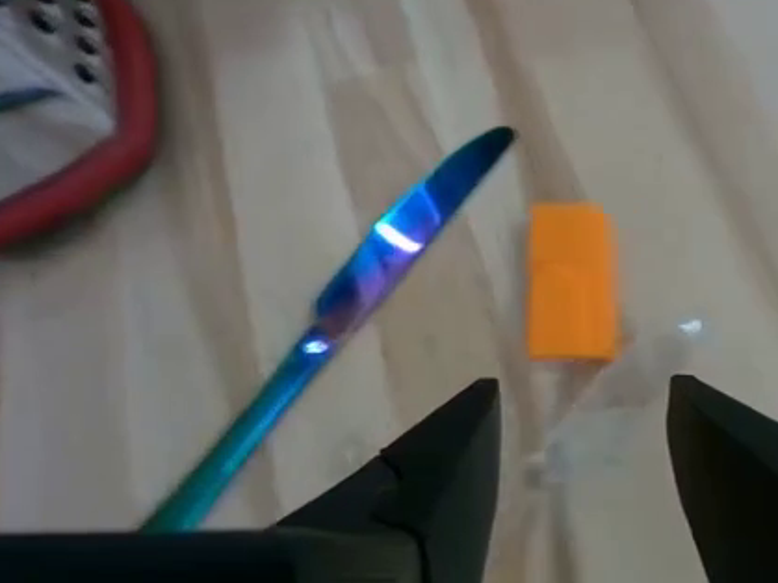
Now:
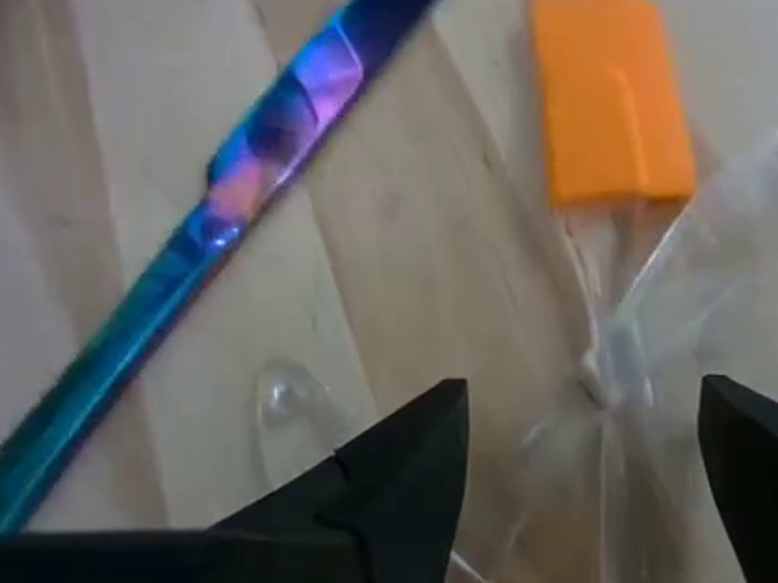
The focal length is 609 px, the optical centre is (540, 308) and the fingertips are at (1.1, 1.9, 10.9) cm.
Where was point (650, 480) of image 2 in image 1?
[567, 538]
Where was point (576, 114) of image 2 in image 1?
[548, 301]
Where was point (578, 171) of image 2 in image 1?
[544, 341]
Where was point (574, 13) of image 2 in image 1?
[555, 228]
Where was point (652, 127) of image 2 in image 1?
[592, 314]
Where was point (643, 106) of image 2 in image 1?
[589, 299]
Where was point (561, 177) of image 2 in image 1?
[534, 339]
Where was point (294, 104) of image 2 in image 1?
[372, 262]
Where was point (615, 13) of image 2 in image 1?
[580, 230]
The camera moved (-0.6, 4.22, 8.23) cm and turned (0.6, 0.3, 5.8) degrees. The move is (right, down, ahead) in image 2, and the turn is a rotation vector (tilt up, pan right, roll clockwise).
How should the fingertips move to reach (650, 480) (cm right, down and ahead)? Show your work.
Match in image 1: (567, 538)
Lens distortion: small
Corrected for the turn = (567, 538) rotated by (-0.6, -0.3, -5.8) degrees = (587, 541)
Shift in x = 587 - 650 = -63 px
Pixels from centre = 587 - 540 = 47 px
Depth = (focal length × move right - pixels from centre × move ahead) / shift = (609 × (-0.6) - 47 × 8.23) / (-63) = (-365.4 - 386.81) / (-63) = -752.21 / (-63) = 11.9 cm
Right of the camera = (x - centre x) × depth / focal length = (650 - 540) × 11.9 / 609 = 2.1 cm
Down from the camera = (y - centre y) × depth / focal length = (480 - 308) × 11.9 / 609 = 3.4 cm
Offset = (right, down, depth) - fingertips = (2.1, 3.4, 11.9) - (1.1, 1.9, 10.9) = (1.0, 1.5, 1.0) cm
If I closed now, would that point be between the fingertips? maybe
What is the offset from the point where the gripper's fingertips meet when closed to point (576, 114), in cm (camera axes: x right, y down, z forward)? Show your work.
Match in image 1: (548, 301)
Lens distortion: small
Corrected for the turn = (548, 301) rotated by (-0.6, -0.3, -5.8) degrees = (544, 307)
Shift in y = 307 - 114 = 193 px
Pixels from centre = 307 - 308 = -1 px
Depth = (focal length × move down - pixels from centre × move ahead) / shift = (609 × 4.22 - (-1) × 8.23) / 193 = (2569.98 - (-8.23)) / 193 = 2578.21 / 193 = 13.4 cm
Right of the camera = (x - centre x) × depth / focal length = (576 - 540) × 13.4 / 609 = 0.8 cm
Down from the camera = (y - centre y) × depth / focal length = (114 - 308) × 13.4 / 609 = -4.3 cm
Offset = (right, down, depth) - fingertips = (0.8, -4.3, 13.4) - (1.1, 1.9, 10.9) = (-0.3, -6.2, 2.5) cm
If I closed now, would that point be between the fingertips? no
